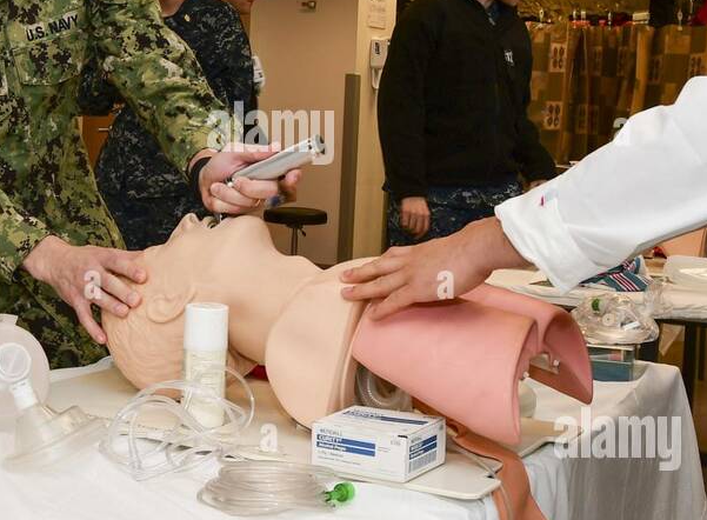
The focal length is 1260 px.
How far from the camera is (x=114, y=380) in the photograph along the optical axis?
6.86 feet

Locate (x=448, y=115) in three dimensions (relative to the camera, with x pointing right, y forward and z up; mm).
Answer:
(344, 4573, 523)

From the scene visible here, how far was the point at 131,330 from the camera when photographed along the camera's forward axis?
6.11ft

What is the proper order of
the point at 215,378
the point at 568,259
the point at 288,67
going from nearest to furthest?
the point at 568,259 → the point at 215,378 → the point at 288,67

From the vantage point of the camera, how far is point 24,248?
6.57ft

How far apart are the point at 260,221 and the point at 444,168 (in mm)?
2739

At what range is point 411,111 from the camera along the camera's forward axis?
14.8 ft

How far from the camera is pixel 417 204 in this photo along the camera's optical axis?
4478mm

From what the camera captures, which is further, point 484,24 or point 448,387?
point 484,24

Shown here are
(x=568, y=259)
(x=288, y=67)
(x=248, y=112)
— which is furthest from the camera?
(x=288, y=67)

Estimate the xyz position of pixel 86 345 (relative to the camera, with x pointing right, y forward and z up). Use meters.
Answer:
(-0.51, 2.37, -0.16)

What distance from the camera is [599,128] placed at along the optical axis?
10265 millimetres

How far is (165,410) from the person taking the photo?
181cm

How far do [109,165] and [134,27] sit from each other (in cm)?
162

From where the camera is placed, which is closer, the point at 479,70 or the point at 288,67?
the point at 479,70

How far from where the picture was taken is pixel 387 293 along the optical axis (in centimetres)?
166

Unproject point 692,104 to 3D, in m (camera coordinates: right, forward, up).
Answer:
(0.36, 1.36, 0.17)

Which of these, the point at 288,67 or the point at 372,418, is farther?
the point at 288,67

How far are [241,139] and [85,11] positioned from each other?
0.39 meters

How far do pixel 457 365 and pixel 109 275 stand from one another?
0.57m

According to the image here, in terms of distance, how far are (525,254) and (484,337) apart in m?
0.18

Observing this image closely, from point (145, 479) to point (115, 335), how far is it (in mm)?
387

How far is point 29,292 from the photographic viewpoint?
7.62ft
